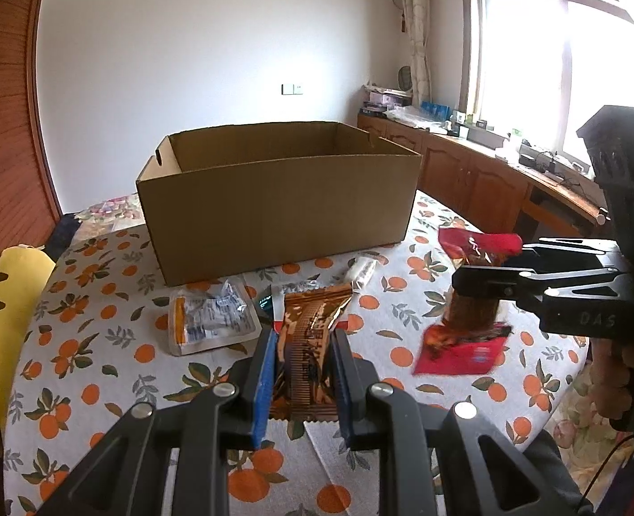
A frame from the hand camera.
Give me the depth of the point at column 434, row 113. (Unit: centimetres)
It's 169.4 centimetres away.
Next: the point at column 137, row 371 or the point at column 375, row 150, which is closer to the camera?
It's the point at column 137, row 371.
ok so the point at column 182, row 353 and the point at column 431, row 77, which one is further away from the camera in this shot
That's the point at column 431, row 77.
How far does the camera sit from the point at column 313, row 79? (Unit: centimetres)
179.9 centimetres.
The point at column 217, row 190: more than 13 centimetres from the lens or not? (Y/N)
Y.
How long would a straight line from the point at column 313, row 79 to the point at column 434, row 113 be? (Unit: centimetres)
94.3 centimetres
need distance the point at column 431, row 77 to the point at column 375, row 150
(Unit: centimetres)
Estimated: 199.8 centimetres.
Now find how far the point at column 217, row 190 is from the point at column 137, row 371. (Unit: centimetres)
Looks like 17.1 centimetres.
